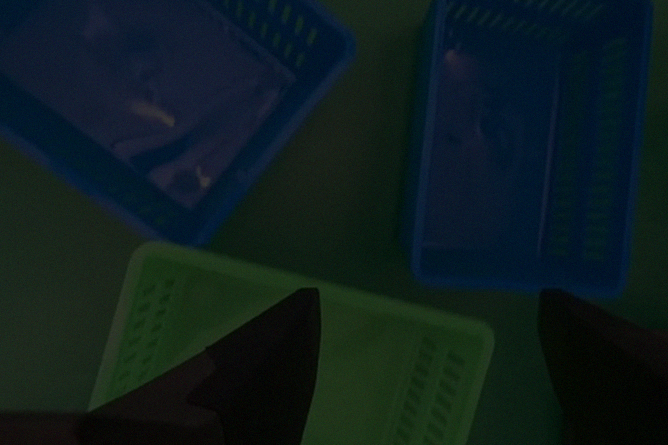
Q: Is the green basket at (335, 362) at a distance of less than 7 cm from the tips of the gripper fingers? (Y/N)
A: N
